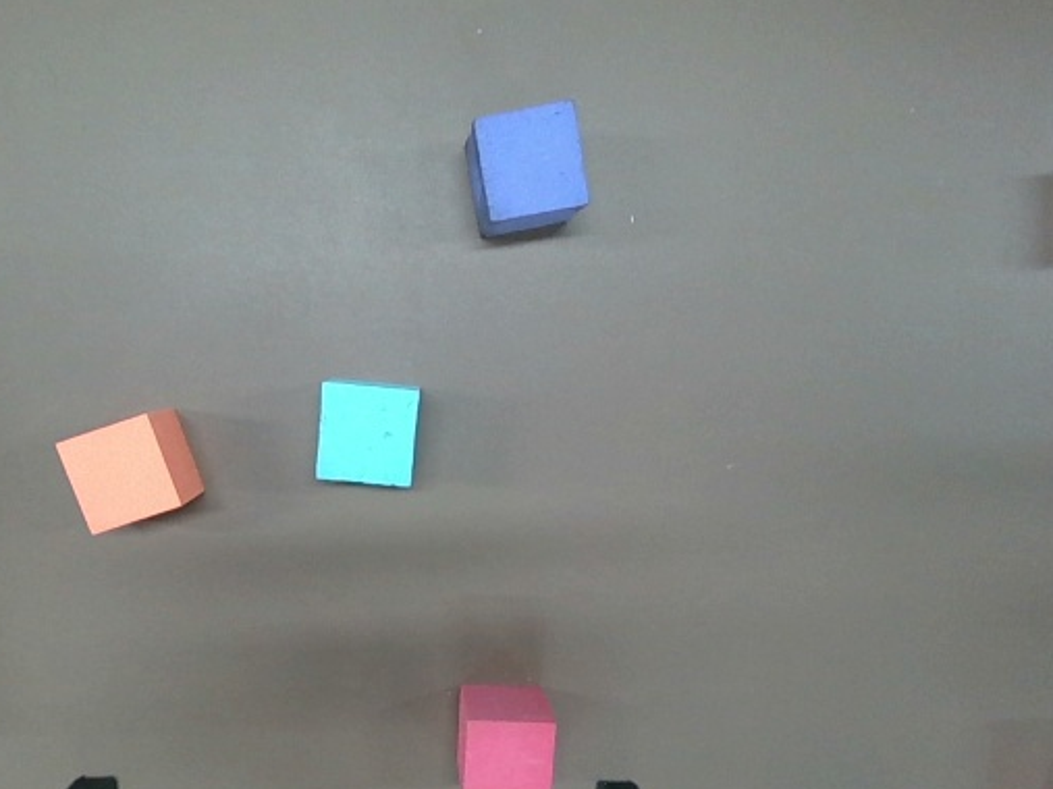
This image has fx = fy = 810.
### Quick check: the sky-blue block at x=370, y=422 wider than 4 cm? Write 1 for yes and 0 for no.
1

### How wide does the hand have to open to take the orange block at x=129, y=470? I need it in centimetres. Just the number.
7.4

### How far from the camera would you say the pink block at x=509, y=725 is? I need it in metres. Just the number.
0.518

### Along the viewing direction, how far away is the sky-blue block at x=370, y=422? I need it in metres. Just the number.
0.483

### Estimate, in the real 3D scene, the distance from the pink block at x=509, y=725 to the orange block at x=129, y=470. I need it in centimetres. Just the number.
28.6

